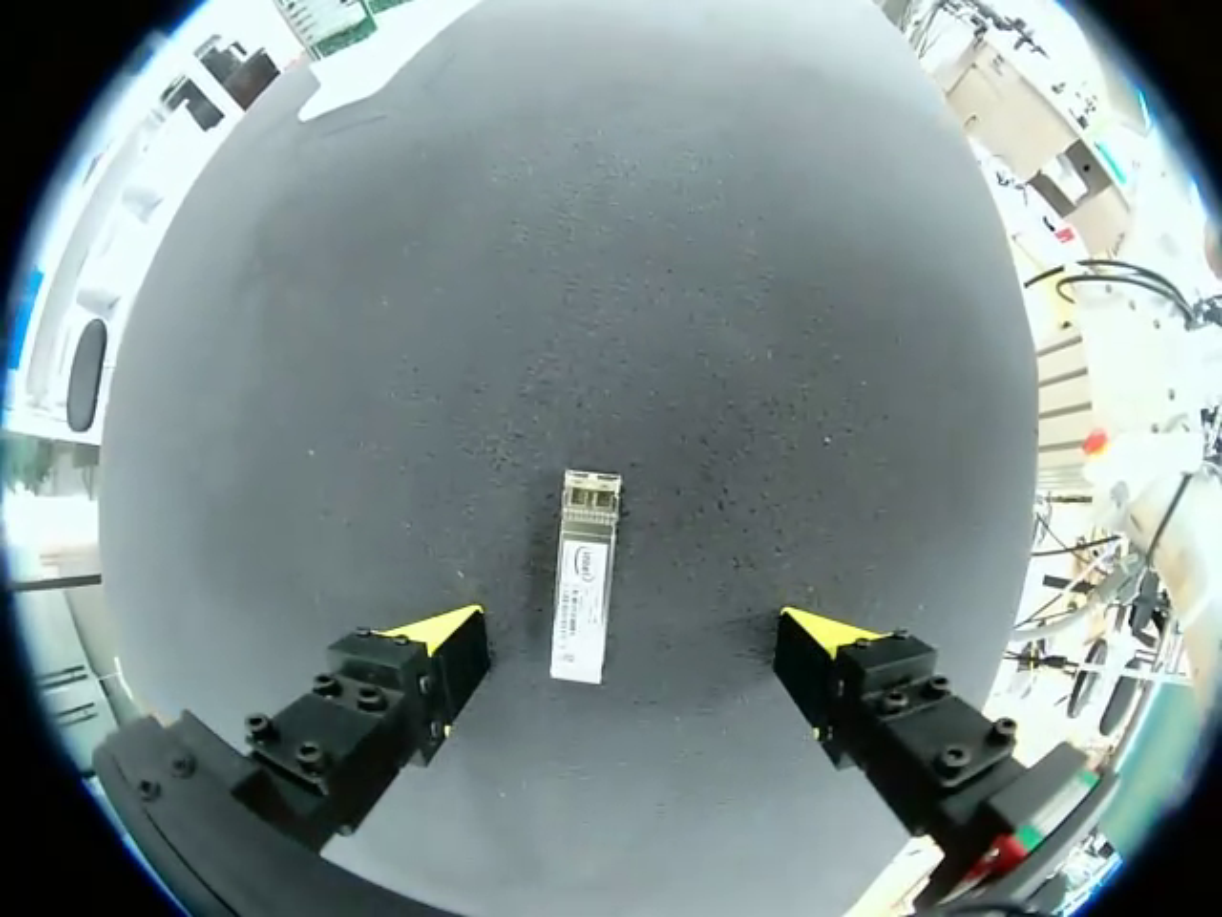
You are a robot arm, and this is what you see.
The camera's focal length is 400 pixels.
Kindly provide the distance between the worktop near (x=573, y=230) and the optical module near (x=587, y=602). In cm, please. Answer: 10.8 cm
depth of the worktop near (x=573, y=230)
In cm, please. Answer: 10.9 cm
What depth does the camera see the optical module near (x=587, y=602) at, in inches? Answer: 3.7 in
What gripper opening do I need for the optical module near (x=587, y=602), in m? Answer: 0.014 m
